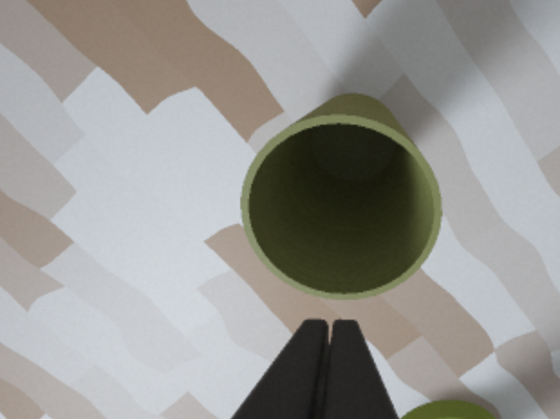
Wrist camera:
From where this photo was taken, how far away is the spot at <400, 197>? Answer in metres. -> Approximately 0.237 metres.
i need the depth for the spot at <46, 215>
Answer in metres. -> 0.340 metres, roughly.
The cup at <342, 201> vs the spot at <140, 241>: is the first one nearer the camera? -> Yes.
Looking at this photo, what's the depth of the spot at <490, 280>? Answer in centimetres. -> 30.2 centimetres, roughly.
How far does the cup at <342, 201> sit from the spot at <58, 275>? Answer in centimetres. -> The distance is about 20.0 centimetres.
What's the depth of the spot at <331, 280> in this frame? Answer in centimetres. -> Its depth is about 20.7 centimetres.
